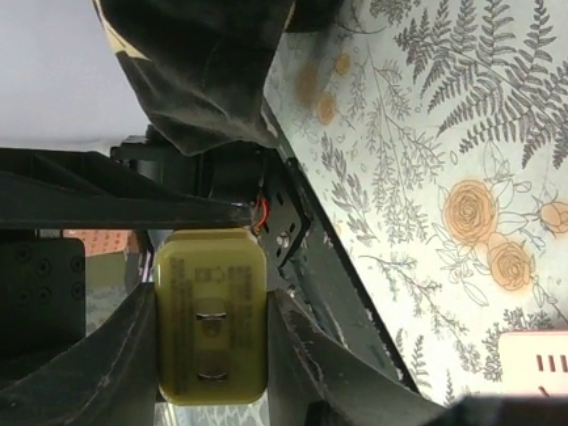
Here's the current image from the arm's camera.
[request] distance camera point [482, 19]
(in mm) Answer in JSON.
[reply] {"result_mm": 344}
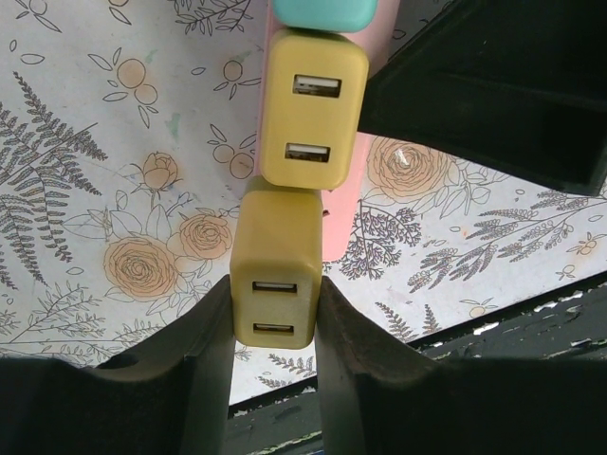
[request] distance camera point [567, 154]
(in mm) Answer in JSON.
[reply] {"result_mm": 113}
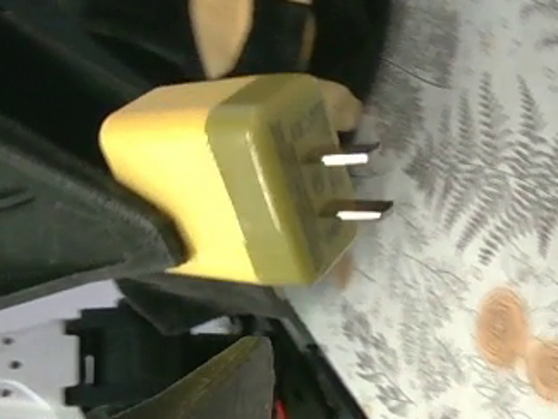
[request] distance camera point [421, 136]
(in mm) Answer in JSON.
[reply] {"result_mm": 452}
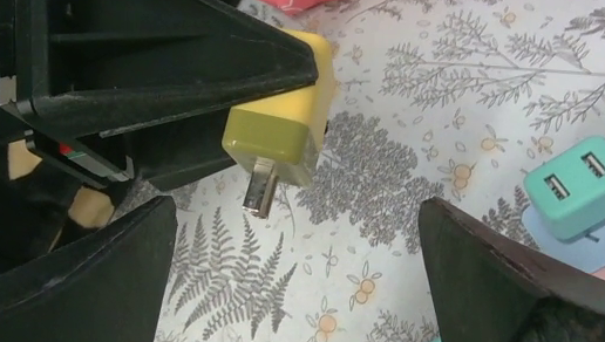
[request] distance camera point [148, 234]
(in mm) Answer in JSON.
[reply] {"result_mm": 125}
